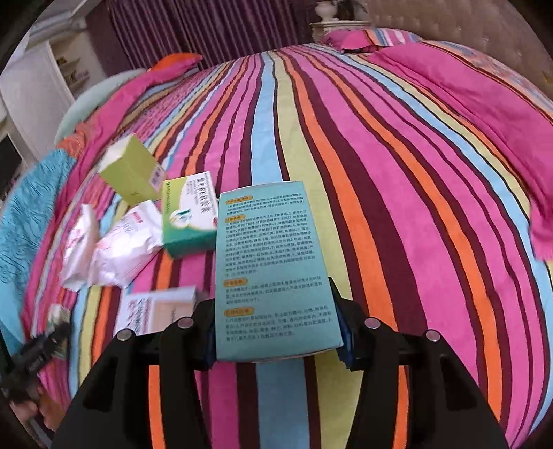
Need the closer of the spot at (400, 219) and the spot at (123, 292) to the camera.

spot at (400, 219)

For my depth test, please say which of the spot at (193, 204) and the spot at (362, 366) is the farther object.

spot at (193, 204)

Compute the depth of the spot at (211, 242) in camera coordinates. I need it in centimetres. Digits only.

16.7

